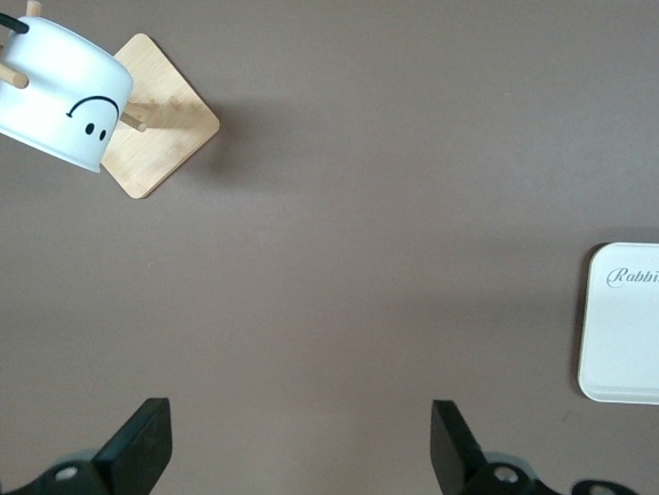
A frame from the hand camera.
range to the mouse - not in the image
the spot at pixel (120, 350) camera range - 0.64 m
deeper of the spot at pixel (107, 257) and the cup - the spot at pixel (107, 257)
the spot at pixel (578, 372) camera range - 0.60 m
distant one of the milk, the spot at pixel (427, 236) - no milk in view
